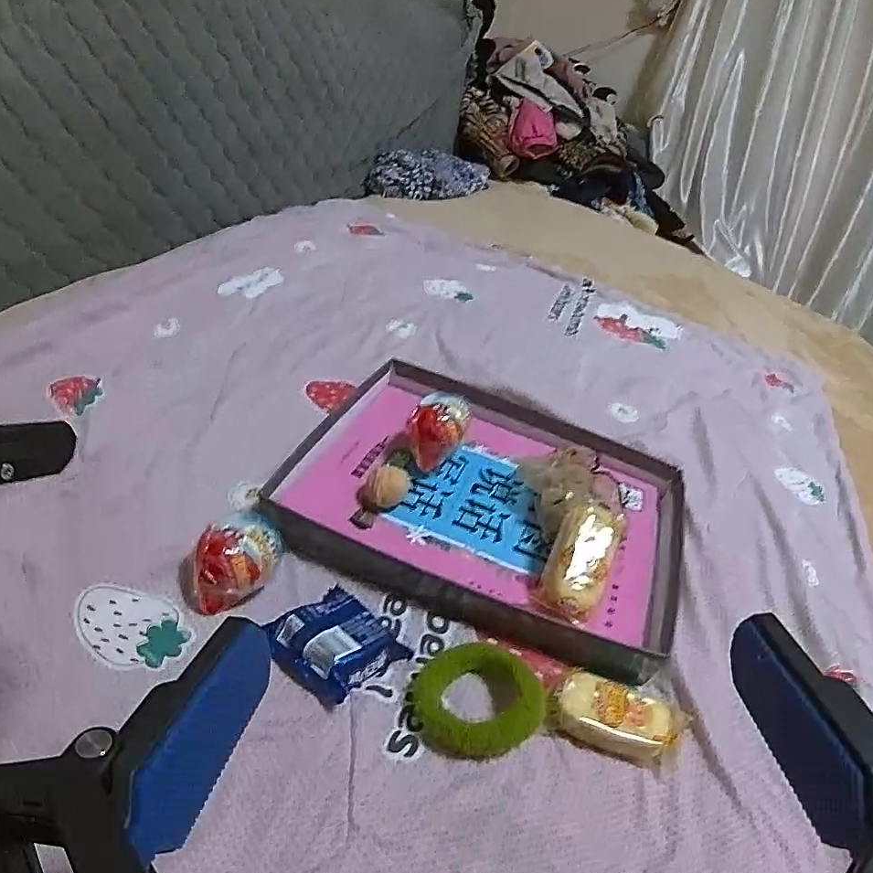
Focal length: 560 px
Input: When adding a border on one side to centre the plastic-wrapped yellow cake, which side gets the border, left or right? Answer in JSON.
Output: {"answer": "right"}
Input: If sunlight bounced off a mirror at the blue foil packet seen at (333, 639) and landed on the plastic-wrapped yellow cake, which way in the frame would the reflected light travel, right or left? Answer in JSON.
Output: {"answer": "right"}
